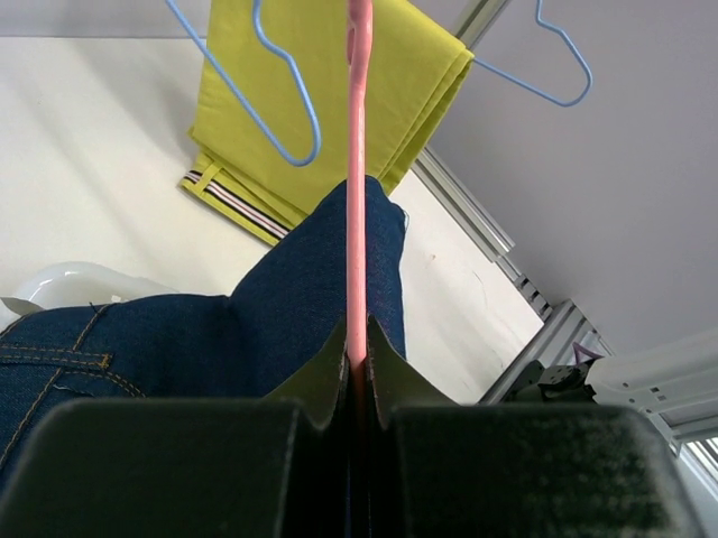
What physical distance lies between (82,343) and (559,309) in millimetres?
763

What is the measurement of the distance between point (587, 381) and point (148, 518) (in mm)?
546

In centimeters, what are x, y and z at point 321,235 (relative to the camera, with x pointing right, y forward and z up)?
(-2.0, 20.7, 1.7)

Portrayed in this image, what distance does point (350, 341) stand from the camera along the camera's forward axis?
0.115 m

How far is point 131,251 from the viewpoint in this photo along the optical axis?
0.464 metres

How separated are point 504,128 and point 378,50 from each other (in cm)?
43.4

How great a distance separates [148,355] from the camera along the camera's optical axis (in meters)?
0.251

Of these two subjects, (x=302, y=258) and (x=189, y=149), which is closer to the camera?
(x=302, y=258)

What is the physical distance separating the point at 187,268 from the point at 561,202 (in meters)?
0.618

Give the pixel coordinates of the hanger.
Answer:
[359, 169]

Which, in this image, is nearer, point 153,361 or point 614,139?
point 153,361

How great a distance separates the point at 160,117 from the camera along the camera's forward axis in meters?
0.576

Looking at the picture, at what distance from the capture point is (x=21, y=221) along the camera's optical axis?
42.5 centimetres

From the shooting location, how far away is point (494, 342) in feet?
2.192

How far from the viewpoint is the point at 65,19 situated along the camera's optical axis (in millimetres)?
566

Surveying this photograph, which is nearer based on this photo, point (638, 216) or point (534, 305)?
point (638, 216)

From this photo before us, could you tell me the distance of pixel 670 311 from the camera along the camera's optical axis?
2.364 feet

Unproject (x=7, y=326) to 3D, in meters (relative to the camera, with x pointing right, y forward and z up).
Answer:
(-0.208, 0.254, -0.032)
